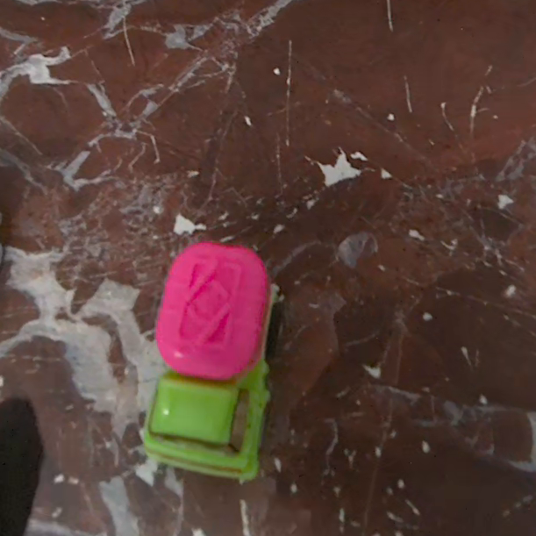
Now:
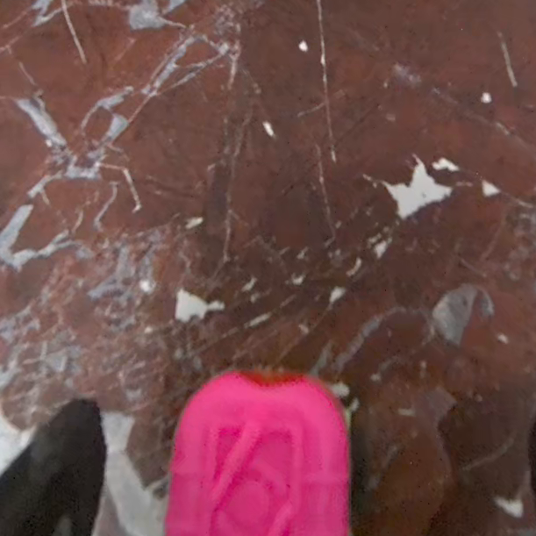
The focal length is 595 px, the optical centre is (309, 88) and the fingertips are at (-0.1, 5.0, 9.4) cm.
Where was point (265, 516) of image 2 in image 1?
[214, 309]
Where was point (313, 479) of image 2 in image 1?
[245, 295]
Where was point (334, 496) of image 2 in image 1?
[256, 307]
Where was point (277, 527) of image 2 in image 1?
[220, 314]
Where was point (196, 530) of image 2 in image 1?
[175, 313]
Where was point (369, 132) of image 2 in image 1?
[312, 130]
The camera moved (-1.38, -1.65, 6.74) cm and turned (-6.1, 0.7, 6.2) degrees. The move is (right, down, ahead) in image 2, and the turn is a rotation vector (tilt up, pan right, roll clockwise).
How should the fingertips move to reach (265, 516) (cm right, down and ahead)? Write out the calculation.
Same point in image 1: (214, 309)
Lens distortion: small
Without the rotation = (214, 309) rotated by (6.1, -0.7, -6.2) degrees = (230, 249)
Parallax in y = 249 − 516 = -267 px
Pixels from centre = 249 − 88 = 161 px
Depth = (focal length × move down − pixels from centre × move ahead) / parallax = (595 × (-1.65) − 161 × 6.74) / (-267) = (-981.75 − 1085.14) / (-267) = -2066.89 / (-267) = 7.7 cm
Right of the camera ≈ -0.6 cm
Down from the camera ≈ 5.2 cm
From the fingertips = (right, down, depth) − fingertips = (-0.6, 5.2, 7.7) − (-0.1, 5.0, 9.4) = (-0.5, 0.2, -1.7) cm
Between the fingers? yes
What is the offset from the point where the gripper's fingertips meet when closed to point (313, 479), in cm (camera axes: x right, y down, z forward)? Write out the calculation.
Same point in image 1: (245, 295)
Lens distortion: small
Without the rotation = (245, 295) rotated by (6.1, -0.7, -6.2) degrees = (258, 232)
Parallax in y = 232 − 479 = -247 px
Pixels from centre = 232 − 88 = 144 px
Depth = (focal length × move down − pixels from centre × move ahead) / parallax = (595 × (-1.65) − 144 × 6.74) / (-247) = (-981.75 − 970.56) / (-247) = -1952.31 / (-247) = 7.9 cm
Right of the camera ≈ 0.1 cm
Down from the camera ≈ 4.9 cm
From the fingertips = (right, down, depth) − fingertips = (0.1, 4.9, 7.9) − (-0.1, 5.0, 9.4) = (0.2, -0.1, -1.5) cm
Between the fingers? yes
